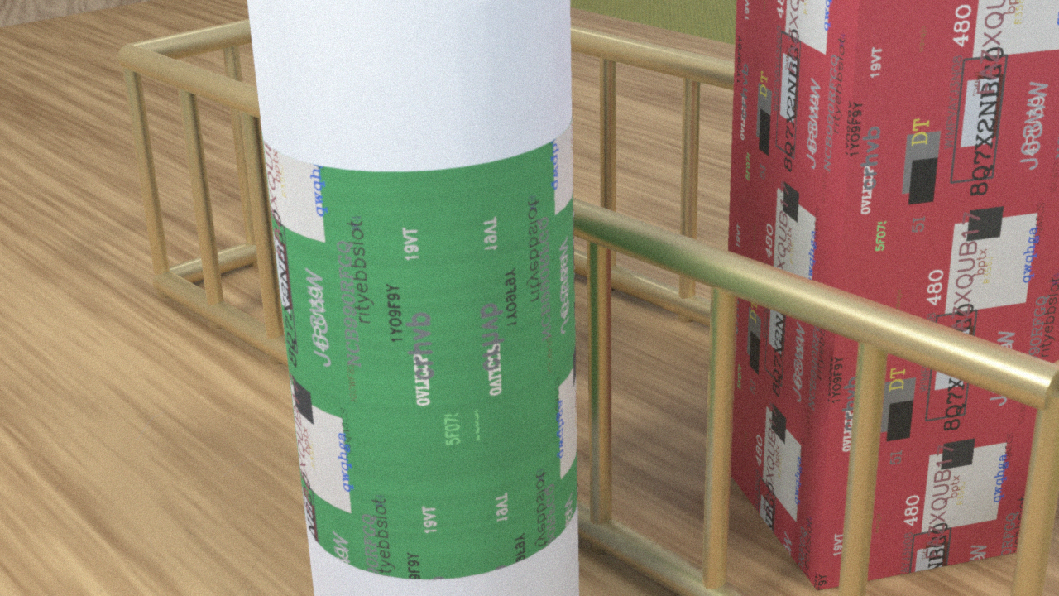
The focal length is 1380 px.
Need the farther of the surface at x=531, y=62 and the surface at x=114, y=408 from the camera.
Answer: The surface at x=114, y=408.
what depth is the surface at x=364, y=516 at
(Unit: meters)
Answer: 0.350 metres.
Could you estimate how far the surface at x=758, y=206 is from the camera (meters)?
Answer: 0.413 metres.
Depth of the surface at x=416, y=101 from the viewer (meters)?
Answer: 0.301 metres.
